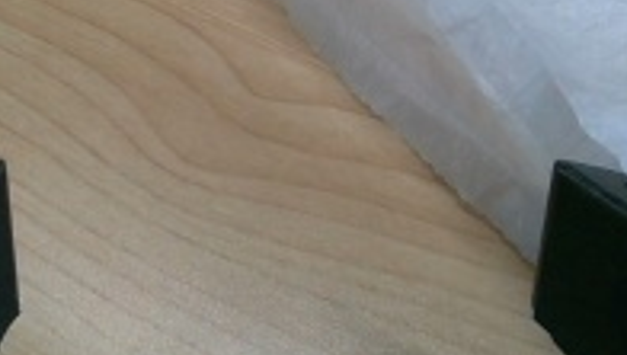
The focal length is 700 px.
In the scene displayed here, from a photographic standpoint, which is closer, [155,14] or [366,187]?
[366,187]

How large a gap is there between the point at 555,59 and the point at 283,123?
72mm

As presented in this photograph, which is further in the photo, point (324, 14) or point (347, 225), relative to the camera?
point (324, 14)

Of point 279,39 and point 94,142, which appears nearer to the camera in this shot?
point 94,142

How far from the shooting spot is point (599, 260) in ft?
0.30

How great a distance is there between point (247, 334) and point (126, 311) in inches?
0.89

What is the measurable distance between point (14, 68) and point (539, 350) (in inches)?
4.98

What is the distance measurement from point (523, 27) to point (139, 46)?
0.10 meters

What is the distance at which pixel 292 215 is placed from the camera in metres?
0.14

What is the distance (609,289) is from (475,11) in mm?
107

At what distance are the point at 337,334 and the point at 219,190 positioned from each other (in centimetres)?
3.8

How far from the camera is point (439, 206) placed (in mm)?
148

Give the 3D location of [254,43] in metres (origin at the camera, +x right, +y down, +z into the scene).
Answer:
(-0.015, -0.033, 0.170)

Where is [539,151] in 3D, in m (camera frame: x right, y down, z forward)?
(0.046, -0.005, 0.154)

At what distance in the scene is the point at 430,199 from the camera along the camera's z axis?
0.488 ft

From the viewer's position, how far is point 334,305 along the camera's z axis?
0.431 ft

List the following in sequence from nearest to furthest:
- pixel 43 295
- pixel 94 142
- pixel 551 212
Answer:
pixel 551 212 → pixel 43 295 → pixel 94 142

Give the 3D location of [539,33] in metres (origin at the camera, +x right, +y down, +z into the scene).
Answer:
(0.056, -0.036, 0.184)

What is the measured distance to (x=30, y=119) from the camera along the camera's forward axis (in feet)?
0.49

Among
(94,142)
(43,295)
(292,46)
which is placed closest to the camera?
(43,295)

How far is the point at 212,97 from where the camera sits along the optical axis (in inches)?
6.24

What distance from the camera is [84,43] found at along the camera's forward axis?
0.537 feet

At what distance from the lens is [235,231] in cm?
13.8
